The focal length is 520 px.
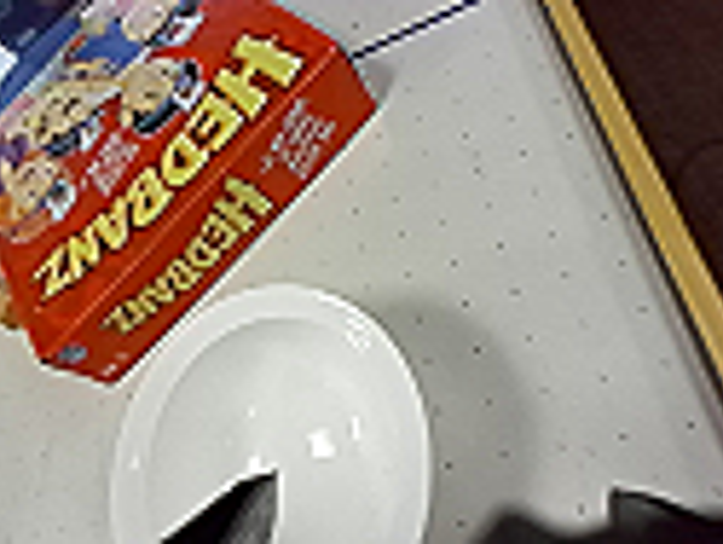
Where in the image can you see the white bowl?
(263, 425)

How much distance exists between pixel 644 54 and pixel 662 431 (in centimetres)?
108.2

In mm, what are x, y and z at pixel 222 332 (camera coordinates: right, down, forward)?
(-64, 28, 241)

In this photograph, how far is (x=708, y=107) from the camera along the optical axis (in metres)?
0.958

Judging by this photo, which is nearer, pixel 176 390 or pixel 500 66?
pixel 176 390

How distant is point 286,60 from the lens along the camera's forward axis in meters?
0.311

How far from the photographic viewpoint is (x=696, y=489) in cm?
19.8

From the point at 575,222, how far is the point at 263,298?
0.153m

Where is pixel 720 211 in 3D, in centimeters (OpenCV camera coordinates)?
(61.9, -10.5, 90.0)

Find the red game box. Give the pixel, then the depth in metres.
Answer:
(153, 153), 0.331 metres

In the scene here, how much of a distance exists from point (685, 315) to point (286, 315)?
169 mm

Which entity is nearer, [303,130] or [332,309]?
[332,309]

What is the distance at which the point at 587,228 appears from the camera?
24.9 centimetres

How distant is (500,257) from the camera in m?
0.262

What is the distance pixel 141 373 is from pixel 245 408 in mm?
112

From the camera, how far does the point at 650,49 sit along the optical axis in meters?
1.049

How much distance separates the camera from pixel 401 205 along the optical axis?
299 mm

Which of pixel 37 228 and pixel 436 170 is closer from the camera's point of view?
pixel 436 170

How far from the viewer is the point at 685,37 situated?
1021 millimetres
